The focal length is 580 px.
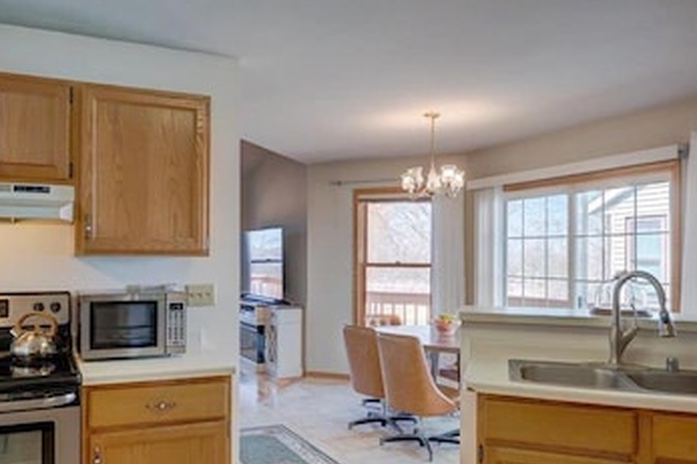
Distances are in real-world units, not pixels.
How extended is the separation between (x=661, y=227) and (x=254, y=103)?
3.12m

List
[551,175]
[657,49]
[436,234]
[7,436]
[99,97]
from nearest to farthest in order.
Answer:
[7,436]
[99,97]
[657,49]
[551,175]
[436,234]

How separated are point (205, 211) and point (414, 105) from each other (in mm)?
2045

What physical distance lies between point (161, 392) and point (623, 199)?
401cm

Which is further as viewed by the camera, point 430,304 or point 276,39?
point 430,304

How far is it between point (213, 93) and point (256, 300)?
446 cm

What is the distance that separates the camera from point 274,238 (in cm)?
710

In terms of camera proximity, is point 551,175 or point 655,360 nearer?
point 655,360

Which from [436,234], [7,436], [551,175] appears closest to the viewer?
[7,436]

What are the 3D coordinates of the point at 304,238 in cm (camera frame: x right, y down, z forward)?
(-53, 7, 651)

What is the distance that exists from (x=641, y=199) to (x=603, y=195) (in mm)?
325

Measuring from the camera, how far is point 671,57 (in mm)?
3386

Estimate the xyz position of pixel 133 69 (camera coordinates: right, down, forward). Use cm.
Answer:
(-109, -82, 282)

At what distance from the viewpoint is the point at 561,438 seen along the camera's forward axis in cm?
211

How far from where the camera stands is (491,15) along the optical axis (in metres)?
2.67

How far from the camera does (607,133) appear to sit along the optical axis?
4878 millimetres

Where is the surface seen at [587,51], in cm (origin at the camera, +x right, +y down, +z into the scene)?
(119, -92, 321)

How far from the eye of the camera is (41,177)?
2302 millimetres

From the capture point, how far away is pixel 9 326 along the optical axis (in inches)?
92.5

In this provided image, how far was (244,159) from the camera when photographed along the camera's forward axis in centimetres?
796

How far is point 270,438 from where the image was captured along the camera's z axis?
4140 mm

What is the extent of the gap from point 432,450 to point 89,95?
3191mm
